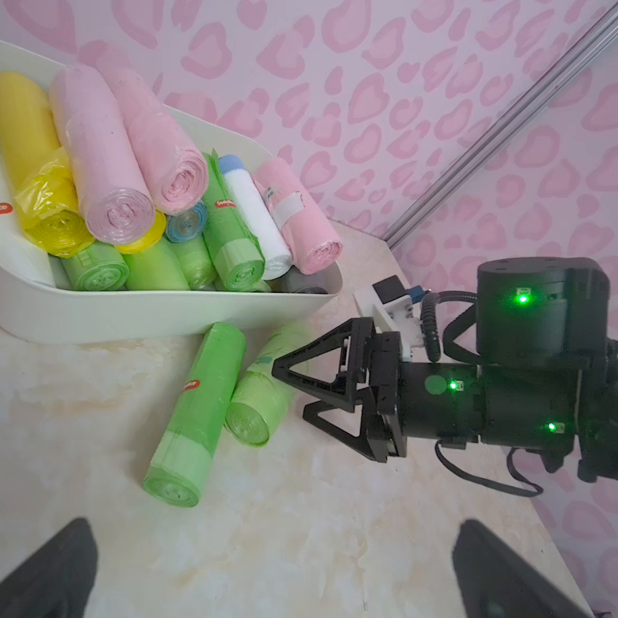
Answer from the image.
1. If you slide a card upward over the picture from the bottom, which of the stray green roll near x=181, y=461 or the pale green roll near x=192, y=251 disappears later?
the pale green roll
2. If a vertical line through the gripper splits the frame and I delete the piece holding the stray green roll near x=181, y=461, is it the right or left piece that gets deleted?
left
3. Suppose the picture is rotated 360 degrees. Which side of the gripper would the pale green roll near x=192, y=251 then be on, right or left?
left
